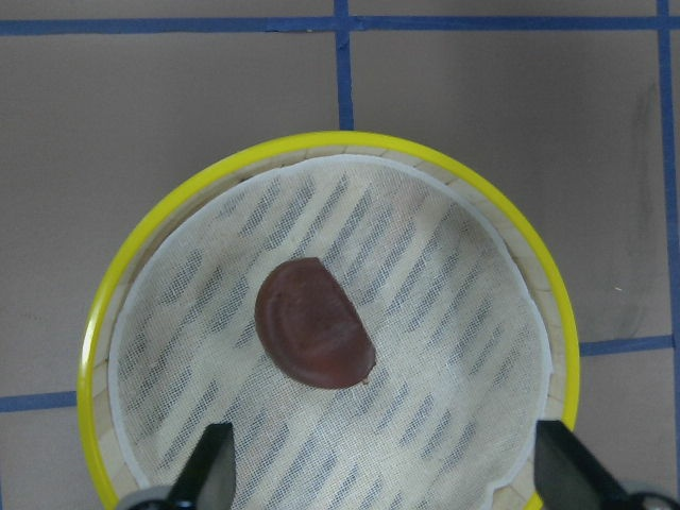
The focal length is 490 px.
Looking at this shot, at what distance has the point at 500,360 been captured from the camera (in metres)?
0.26

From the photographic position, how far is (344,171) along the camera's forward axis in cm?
24.5

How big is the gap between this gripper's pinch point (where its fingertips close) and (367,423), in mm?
93

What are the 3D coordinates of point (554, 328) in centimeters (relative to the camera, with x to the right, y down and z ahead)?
(10.3, 3.7, 24.1)

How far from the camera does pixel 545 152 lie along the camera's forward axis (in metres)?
0.35

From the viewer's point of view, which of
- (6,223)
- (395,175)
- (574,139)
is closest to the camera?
(395,175)

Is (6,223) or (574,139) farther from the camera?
(574,139)

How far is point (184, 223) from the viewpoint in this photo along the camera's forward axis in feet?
0.73

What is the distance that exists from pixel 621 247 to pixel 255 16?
12.01 inches

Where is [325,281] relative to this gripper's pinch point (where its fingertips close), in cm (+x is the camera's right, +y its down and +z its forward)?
(-2.0, -4.7, 5.2)

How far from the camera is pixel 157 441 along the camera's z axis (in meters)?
0.23

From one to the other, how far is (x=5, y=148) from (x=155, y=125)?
0.09 m

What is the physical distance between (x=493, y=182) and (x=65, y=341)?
1.006 ft

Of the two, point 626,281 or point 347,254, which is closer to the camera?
point 347,254

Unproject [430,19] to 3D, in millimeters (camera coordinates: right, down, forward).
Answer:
(60, -163, 340)

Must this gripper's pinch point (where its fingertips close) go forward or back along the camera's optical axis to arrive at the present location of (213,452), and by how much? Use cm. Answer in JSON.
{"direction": "back", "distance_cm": 3.3}

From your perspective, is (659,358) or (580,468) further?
(659,358)

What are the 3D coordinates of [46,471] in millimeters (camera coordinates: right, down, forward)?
(-193, 141, 316)

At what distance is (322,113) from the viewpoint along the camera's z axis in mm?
333

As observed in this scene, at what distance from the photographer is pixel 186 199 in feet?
0.67

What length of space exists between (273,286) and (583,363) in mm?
260

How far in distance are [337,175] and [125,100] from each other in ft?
0.55

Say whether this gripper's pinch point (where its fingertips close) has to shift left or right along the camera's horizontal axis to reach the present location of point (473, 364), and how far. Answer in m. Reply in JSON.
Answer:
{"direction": "right", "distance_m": 0.055}

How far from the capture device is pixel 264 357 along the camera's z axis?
0.24 m

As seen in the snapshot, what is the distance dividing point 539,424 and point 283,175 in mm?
154

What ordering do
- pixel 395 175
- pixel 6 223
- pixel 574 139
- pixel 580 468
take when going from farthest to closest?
pixel 574 139 → pixel 6 223 → pixel 395 175 → pixel 580 468

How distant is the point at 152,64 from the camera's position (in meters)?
0.32
